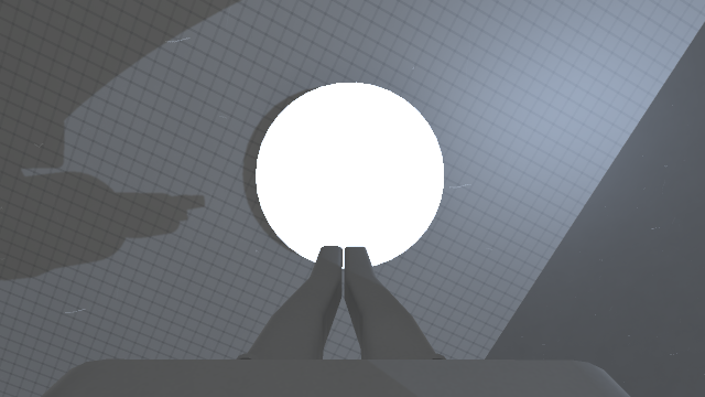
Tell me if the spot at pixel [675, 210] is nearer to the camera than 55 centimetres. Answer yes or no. No
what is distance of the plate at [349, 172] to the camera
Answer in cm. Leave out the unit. 29.7
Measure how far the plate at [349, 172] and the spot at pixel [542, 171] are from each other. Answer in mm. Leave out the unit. 172
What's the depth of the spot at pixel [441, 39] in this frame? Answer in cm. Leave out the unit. 28.0
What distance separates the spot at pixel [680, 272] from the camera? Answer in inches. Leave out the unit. 39.4
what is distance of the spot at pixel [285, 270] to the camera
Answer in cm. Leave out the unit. 31.8
